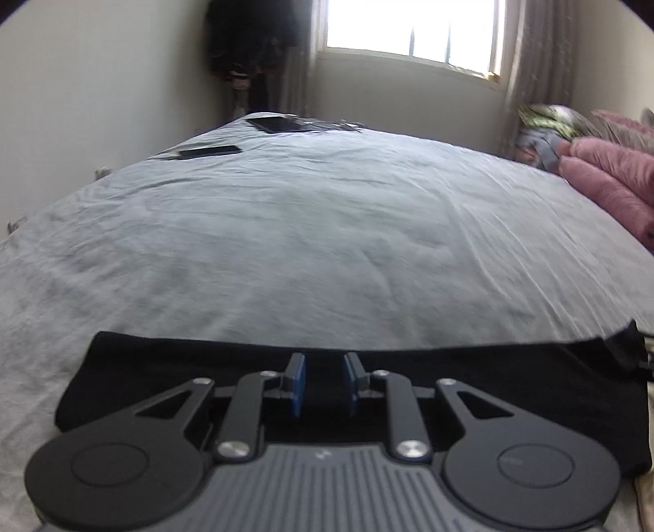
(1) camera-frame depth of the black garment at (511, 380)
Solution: 18 centimeters
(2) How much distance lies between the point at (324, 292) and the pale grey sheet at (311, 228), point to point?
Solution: 12 centimeters
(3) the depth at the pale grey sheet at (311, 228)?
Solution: 36 centimeters
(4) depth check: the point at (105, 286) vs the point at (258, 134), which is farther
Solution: the point at (258, 134)
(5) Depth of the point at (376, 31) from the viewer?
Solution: 171 centimeters
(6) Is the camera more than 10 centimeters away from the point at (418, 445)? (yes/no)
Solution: no
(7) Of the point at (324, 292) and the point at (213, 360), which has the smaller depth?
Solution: the point at (213, 360)
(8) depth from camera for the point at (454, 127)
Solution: 190 centimeters
